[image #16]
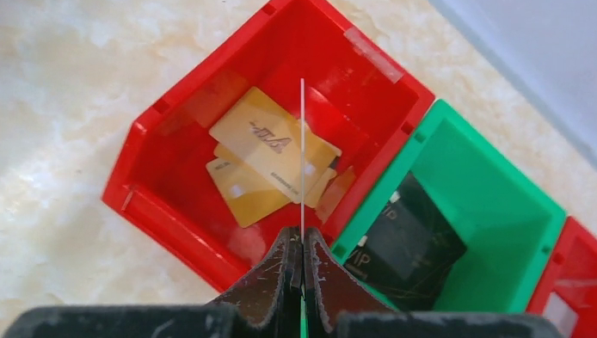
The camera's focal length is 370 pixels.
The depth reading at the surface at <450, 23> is 37 centimeters.
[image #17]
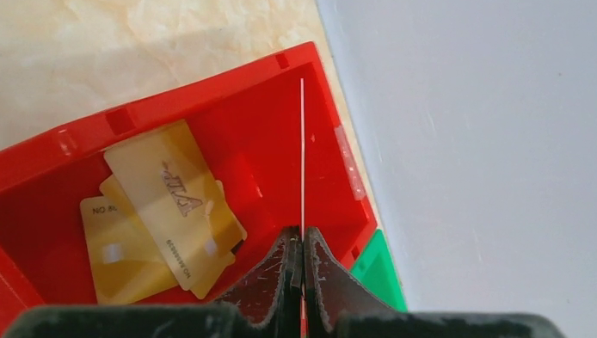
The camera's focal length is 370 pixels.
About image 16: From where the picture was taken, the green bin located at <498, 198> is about 26 centimeters away.
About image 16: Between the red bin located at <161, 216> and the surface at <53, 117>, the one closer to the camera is the red bin located at <161, 216>.
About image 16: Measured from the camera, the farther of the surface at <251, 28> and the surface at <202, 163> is the surface at <202, 163>.
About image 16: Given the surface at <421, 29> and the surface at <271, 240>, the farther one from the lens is the surface at <421, 29>.
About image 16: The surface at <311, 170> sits 29 centimeters from the camera.
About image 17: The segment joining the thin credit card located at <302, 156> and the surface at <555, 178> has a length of 26 centimeters.
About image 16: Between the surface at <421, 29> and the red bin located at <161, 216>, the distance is 29 centimeters.
